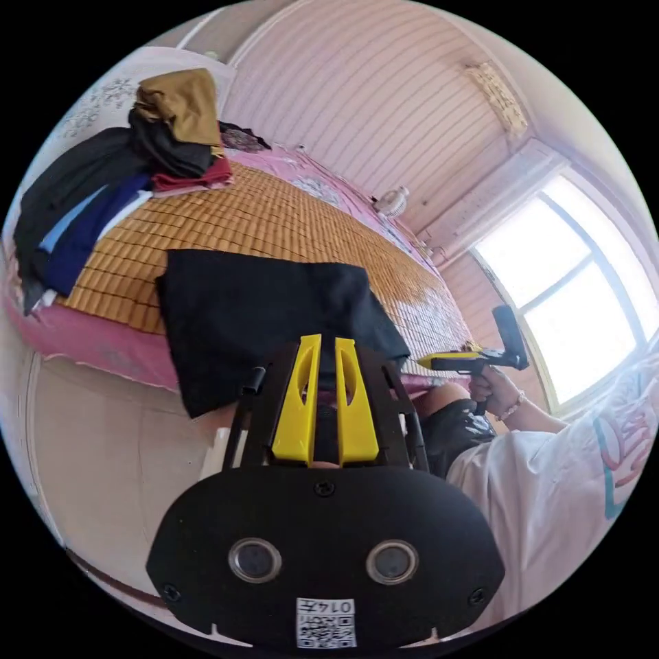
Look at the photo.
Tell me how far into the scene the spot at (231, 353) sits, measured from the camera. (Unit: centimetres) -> 24.6 centimetres
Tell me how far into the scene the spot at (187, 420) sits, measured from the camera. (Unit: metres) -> 0.526 metres
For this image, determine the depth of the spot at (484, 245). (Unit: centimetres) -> 171.4 centimetres
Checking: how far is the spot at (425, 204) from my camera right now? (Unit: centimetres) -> 187.2 centimetres
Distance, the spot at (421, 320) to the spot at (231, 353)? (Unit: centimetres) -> 70.1 centimetres
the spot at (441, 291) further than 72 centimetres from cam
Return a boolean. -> true
